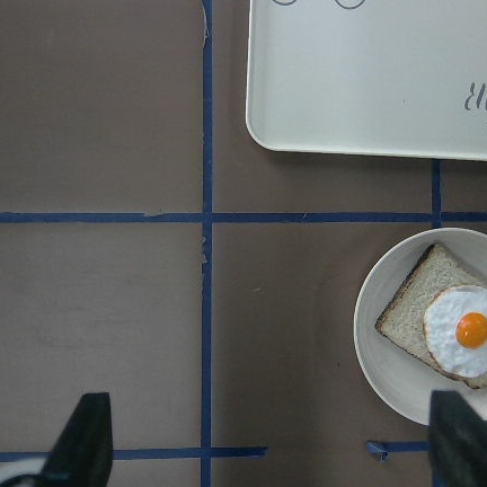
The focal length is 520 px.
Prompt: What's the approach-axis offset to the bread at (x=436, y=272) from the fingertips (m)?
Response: About 0.36 meters

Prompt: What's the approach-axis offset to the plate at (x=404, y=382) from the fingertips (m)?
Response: About 0.36 meters

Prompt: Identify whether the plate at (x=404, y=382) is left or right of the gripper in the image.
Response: Right

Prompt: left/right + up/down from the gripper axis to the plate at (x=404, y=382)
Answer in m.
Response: Right by 0.17 meters, down by 0.15 meters

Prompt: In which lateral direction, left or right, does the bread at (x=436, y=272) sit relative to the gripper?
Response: Right

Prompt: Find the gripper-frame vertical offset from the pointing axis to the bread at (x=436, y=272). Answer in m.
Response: Down by 0.04 meters

